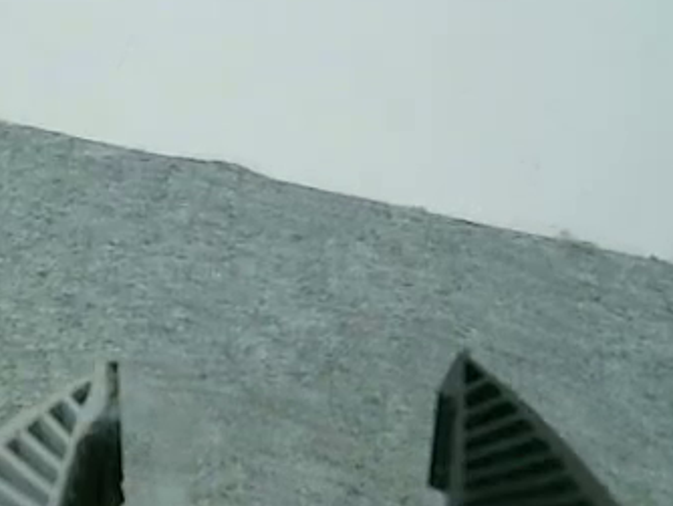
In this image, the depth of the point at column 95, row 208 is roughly 14.4 in.
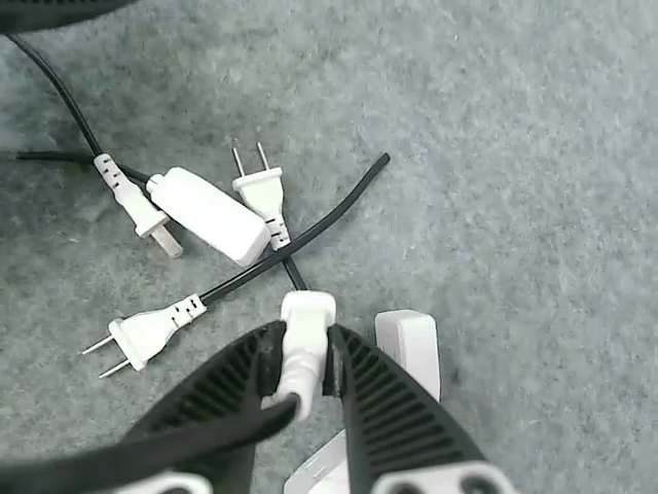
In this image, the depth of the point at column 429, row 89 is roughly 10.0 in.
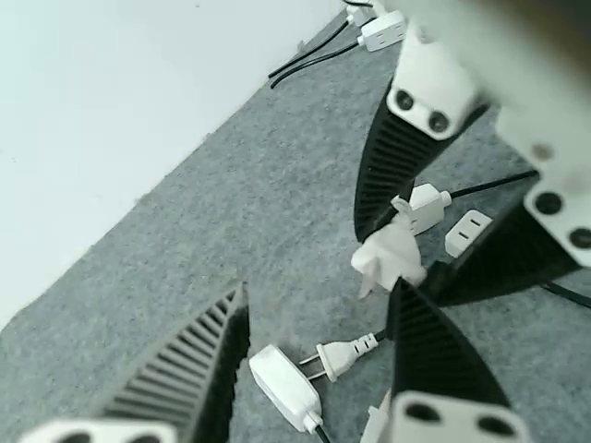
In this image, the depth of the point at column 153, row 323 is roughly 14.5 in.
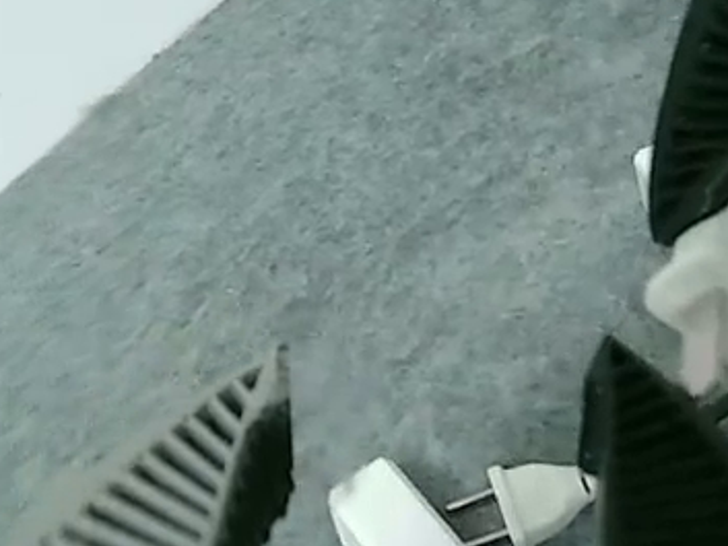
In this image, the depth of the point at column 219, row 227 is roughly 15.6 in.
